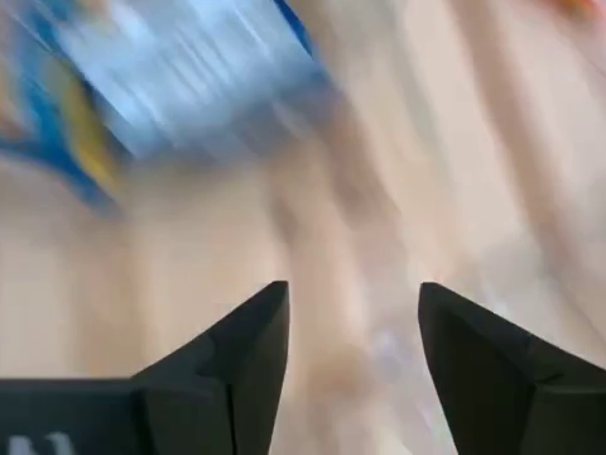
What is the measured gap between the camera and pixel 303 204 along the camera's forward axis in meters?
0.288

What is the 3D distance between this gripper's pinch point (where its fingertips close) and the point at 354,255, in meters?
0.168

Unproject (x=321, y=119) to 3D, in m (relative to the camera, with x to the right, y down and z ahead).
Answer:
(0.014, -0.082, 0.308)

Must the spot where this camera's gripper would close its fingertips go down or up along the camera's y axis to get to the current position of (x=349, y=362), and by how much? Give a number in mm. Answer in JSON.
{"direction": "down", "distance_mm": 66}

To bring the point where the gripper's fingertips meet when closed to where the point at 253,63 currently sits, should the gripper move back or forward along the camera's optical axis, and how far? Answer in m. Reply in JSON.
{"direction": "forward", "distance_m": 0.118}

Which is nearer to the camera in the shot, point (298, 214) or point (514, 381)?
point (514, 381)

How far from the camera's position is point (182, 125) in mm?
220

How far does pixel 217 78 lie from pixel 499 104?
221mm

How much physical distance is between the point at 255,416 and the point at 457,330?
42 millimetres

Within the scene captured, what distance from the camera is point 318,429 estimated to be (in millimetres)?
242

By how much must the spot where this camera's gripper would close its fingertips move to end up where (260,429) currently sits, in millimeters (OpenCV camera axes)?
(-20, 19, -32)

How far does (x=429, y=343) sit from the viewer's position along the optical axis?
0.094 meters

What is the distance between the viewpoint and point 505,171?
11.69 inches

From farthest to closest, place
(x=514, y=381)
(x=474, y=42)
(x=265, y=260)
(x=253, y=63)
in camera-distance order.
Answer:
(x=474, y=42)
(x=265, y=260)
(x=253, y=63)
(x=514, y=381)

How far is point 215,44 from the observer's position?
0.227m

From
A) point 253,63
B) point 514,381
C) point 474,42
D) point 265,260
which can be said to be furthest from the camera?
point 474,42

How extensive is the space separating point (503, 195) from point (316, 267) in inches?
5.75

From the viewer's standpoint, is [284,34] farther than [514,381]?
Yes

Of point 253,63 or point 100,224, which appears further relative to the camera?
point 100,224

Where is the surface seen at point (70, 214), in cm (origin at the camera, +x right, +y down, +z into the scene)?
(-16.2, -0.9, 28.4)

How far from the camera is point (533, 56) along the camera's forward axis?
0.330 m

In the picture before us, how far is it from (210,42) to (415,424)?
0.830 feet

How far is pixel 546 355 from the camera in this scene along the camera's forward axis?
63 mm

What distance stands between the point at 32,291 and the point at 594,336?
36.9 centimetres

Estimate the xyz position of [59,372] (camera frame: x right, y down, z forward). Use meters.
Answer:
(-0.150, 0.089, 0.251)

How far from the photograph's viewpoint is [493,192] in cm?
29.1

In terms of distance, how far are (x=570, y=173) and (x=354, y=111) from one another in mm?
167
